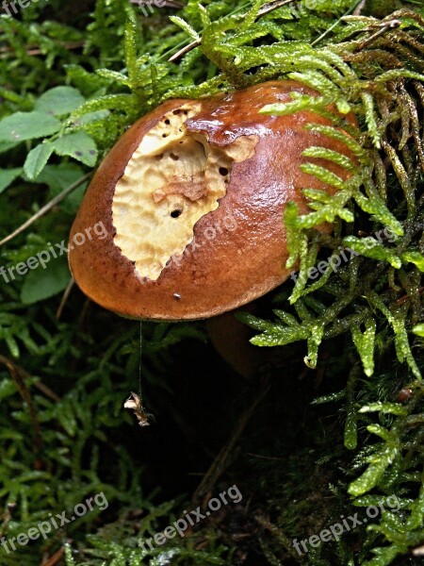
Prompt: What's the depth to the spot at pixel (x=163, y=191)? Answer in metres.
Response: 0.212 metres

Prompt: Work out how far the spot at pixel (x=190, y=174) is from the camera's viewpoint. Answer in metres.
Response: 0.212 metres

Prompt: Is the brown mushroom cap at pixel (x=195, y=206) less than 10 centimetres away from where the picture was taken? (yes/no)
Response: No

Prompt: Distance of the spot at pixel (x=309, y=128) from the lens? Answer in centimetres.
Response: 19.3 centimetres

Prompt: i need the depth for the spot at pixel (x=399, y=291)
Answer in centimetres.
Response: 20.6 centimetres

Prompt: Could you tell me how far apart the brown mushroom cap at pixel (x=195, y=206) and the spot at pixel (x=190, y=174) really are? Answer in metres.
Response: 0.011 metres

